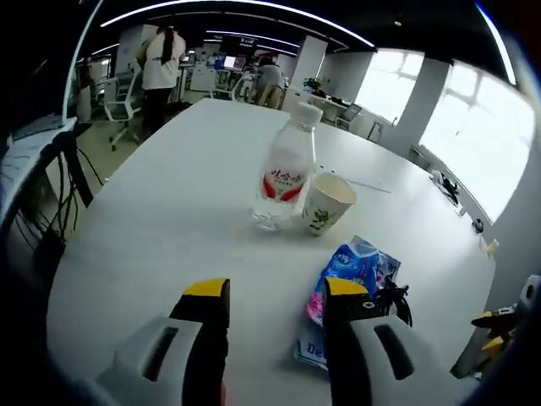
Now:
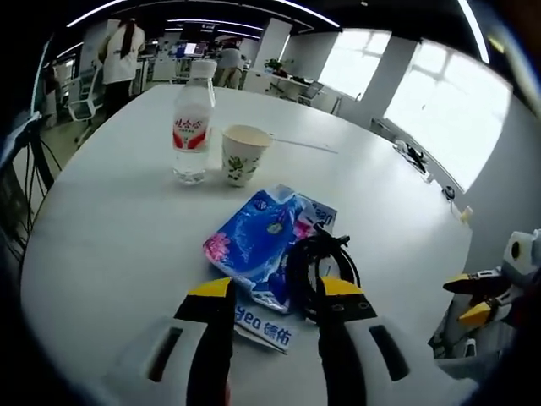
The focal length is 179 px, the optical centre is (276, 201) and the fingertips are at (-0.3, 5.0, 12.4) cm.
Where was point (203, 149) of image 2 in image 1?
[294, 201]
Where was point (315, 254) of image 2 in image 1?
[385, 303]
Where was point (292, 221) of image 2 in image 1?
[374, 277]
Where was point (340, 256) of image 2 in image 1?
[400, 303]
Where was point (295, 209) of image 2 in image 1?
[377, 266]
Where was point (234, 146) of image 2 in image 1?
[326, 201]
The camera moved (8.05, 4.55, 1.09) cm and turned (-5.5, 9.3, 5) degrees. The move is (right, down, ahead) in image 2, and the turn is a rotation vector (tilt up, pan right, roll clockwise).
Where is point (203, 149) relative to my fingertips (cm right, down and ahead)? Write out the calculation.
Same point in image 1: (294, 201)
Lens distortion: too large to triangulate
Depth ≈ 21.0 cm
Right of the camera ≈ -9.4 cm
Down from the camera ≈ -6.7 cm
Offset = (right, down, depth) - fingertips = (-9.4, -6.7, 21.0) - (-0.3, 5.0, 12.4) = (-9.1, -11.7, 8.6) cm
Between the fingers? no
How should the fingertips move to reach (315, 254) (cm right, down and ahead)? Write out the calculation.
Same point in image 1: (385, 303)
Lens distortion: too large to triangulate
Depth ≈ 20.5 cm
Right of the camera ≈ 4.7 cm
Down from the camera ≈ 6.3 cm
Offset = (right, down, depth) - fingertips = (4.7, 6.3, 20.5) - (-0.3, 5.0, 12.4) = (5.0, 1.3, 8.1) cm
Between the fingers? no
